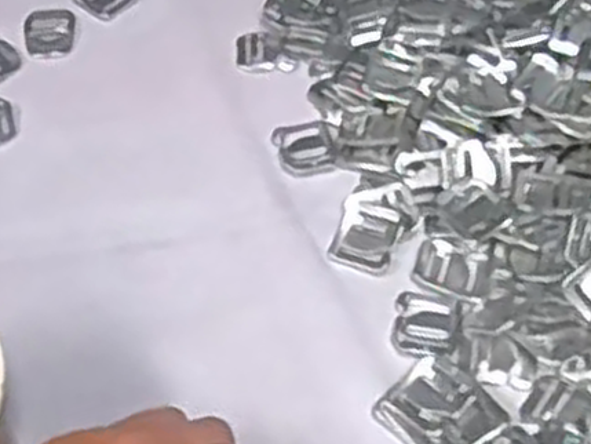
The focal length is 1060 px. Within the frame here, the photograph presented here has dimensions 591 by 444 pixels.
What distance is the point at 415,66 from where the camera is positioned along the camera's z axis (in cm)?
57.0

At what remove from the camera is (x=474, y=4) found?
0.600 metres

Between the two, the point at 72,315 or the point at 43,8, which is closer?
the point at 72,315

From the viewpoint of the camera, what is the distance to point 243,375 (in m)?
0.486

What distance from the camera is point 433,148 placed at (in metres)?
0.548

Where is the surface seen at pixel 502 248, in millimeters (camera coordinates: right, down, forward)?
(100, 13, 516)

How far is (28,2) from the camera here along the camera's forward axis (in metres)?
0.623

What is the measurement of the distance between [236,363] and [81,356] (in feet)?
0.229

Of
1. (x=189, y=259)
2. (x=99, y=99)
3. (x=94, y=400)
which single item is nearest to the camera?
(x=94, y=400)

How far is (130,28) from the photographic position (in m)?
0.620

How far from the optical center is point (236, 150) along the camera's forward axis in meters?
0.564

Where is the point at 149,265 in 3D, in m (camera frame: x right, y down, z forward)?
(-0.072, 0.021, 0.524)

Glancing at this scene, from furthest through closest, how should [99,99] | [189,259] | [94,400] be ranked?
[99,99] → [189,259] → [94,400]

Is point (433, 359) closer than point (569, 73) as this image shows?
Yes

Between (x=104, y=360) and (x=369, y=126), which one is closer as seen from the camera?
(x=104, y=360)

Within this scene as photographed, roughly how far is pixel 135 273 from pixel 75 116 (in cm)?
11.0

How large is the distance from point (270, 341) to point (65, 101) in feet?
0.627

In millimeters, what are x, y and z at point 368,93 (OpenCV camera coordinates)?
(39, -70, 570)

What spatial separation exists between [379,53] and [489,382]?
0.625 feet

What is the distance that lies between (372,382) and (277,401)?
43 millimetres

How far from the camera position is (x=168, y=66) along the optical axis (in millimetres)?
603

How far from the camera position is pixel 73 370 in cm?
48.0

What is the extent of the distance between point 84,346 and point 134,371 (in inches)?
1.04
